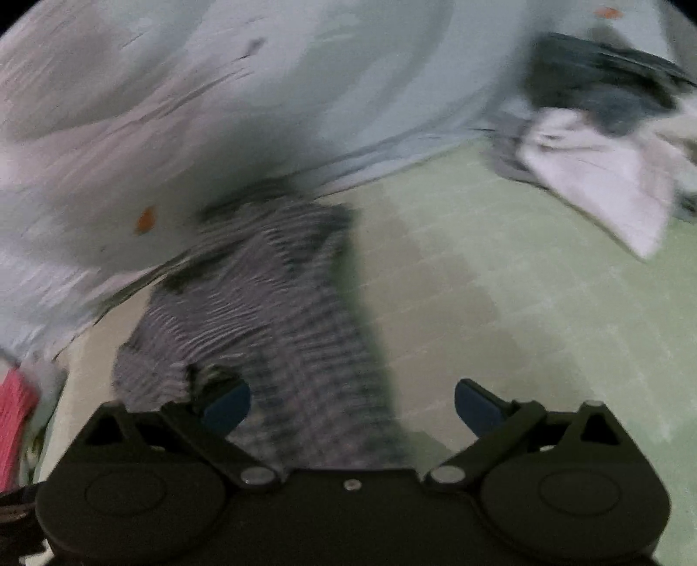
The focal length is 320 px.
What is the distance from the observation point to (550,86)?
0.32 m

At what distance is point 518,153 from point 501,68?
144 mm

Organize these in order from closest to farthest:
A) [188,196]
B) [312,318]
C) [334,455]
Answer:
[334,455] < [312,318] < [188,196]

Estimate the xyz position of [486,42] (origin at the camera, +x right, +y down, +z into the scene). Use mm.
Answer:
(177, -344, 305)

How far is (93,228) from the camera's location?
382 mm

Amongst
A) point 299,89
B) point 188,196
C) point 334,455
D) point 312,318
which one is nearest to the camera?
point 334,455

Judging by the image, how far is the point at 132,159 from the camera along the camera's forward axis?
32.9 centimetres

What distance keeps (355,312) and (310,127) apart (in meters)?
0.25

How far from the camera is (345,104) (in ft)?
1.17

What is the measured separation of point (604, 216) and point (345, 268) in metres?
0.28

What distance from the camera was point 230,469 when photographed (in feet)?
0.18

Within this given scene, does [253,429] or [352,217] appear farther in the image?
[352,217]

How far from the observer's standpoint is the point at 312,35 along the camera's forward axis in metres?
0.27

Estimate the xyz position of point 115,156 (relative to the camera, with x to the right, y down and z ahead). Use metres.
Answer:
(-0.326, -0.192, 0.319)

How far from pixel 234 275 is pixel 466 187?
0.961ft

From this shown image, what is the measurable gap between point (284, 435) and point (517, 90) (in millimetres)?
540

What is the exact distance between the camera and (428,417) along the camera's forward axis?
0.21 meters

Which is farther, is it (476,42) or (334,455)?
(476,42)

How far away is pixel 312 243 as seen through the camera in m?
0.35

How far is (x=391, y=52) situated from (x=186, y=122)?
0.877ft

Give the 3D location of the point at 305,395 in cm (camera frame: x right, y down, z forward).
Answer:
(-3.7, 7.2, 23.2)

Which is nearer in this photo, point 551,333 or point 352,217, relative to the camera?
point 551,333

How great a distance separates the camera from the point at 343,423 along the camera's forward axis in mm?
211
